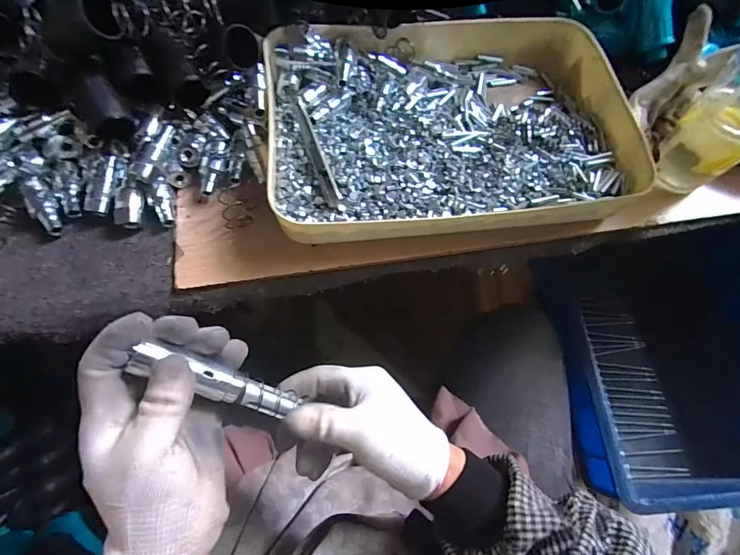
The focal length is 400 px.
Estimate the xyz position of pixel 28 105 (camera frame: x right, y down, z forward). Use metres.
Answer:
(-0.293, -0.147, 0.349)

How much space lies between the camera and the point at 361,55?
40.3 centimetres

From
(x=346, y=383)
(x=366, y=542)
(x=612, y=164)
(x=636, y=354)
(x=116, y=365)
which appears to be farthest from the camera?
(x=636, y=354)

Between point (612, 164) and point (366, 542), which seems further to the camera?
point (612, 164)

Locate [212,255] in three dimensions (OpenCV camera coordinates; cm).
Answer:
(-13.3, -1.8, 34.1)

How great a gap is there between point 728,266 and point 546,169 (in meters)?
0.447

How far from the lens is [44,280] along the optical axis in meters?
0.331

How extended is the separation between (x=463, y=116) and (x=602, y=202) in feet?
0.507

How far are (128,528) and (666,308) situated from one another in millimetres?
808

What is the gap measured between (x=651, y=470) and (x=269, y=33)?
729 millimetres

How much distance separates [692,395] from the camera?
653 mm

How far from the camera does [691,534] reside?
0.689m

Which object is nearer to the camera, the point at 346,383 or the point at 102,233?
the point at 346,383

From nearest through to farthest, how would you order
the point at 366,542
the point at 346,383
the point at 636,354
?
the point at 346,383 < the point at 366,542 < the point at 636,354

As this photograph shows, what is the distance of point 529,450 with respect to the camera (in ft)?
1.436

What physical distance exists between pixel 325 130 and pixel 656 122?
0.326 m

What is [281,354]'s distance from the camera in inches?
35.56

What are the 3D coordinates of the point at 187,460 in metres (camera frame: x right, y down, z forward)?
(-0.105, 0.105, 0.231)

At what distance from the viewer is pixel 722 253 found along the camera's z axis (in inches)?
23.48

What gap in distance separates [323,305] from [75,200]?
0.609 metres

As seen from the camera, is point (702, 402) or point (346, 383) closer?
point (346, 383)

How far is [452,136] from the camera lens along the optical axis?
14.86 inches

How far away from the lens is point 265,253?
34.4cm
